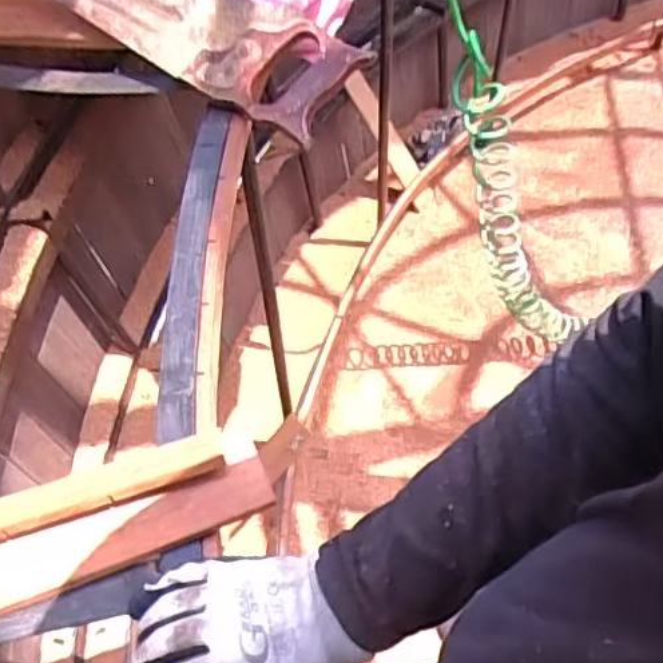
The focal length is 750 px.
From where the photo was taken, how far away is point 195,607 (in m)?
0.434

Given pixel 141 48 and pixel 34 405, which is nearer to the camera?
pixel 141 48

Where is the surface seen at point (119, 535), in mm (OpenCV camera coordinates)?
(-142, 137, 489)

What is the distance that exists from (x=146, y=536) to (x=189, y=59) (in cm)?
50.1

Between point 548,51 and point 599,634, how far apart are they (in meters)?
2.264

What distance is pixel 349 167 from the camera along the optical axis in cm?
191.4

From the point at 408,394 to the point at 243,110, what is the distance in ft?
2.881

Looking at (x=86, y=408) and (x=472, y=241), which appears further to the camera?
(x=472, y=241)

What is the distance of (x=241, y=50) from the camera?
76.3 centimetres

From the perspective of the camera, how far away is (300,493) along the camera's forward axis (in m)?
1.424

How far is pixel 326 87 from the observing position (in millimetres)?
739

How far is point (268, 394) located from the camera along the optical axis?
1581 mm

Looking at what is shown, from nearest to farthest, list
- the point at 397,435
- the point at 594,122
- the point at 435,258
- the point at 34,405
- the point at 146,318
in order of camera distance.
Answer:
the point at 34,405, the point at 146,318, the point at 397,435, the point at 435,258, the point at 594,122

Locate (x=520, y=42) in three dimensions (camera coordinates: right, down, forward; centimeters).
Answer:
(51.2, -78.0, 217.6)

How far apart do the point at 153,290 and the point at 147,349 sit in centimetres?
11.8

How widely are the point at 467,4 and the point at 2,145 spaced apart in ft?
4.541

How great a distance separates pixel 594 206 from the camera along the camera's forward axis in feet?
6.149

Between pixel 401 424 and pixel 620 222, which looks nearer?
pixel 401 424

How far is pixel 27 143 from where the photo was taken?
1060mm

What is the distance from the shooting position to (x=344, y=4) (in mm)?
836

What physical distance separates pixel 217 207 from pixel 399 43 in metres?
1.382

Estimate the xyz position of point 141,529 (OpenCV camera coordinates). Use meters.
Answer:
(-0.128, 0.134, 0.492)

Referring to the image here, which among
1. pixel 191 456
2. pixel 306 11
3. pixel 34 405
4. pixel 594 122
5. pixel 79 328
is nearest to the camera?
pixel 191 456
